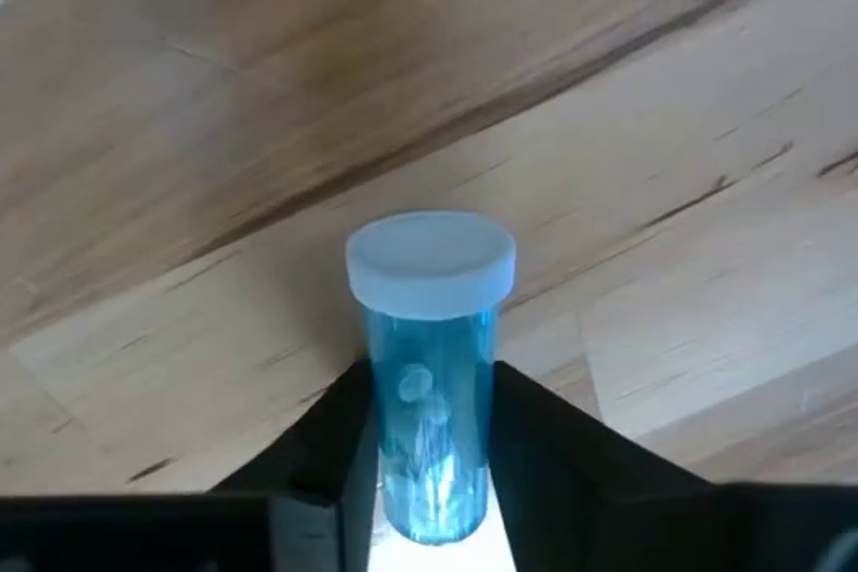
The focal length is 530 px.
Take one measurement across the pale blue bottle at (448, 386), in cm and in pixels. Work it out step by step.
Actual span ≈ 6.3 cm
Edges: (425, 212), (468, 534)
Span in pixels = √((468 - 425)² + (534 - 212)²) = 325 px
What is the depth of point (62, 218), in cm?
8.3
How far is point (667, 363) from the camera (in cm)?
12.1
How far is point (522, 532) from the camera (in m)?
0.08
